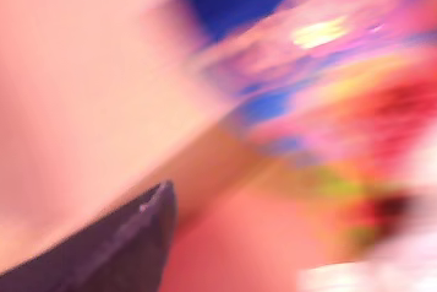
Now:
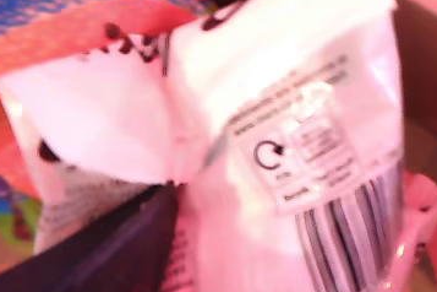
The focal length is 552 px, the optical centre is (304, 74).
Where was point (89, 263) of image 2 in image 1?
on the gripper
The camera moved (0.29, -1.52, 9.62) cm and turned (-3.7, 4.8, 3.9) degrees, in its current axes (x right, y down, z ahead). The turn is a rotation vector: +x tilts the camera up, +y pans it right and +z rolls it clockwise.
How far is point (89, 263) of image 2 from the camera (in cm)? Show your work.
Same point in image 1: it moves with the camera, so can't triangulate
Depth by eye ≈ 9.3 cm
